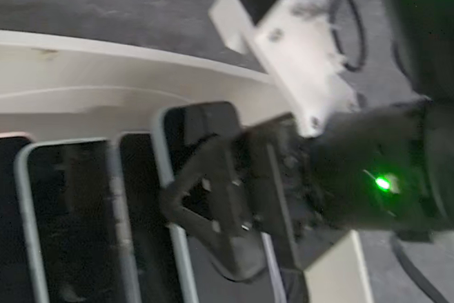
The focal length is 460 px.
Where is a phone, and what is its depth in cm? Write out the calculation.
Position in the image: (64, 187)
Opposite edges: (34, 283), (118, 272)
Apparent size = sqrt((118 - 34)**2 + (283 - 272)**2) = 85 px
Real size ~ 5.1 cm
Depth = focal length * real size / apparent size = 460 * 5.1 / 85 = 27.6 cm
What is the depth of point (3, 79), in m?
0.289
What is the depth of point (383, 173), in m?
0.200
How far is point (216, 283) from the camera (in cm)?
32.5
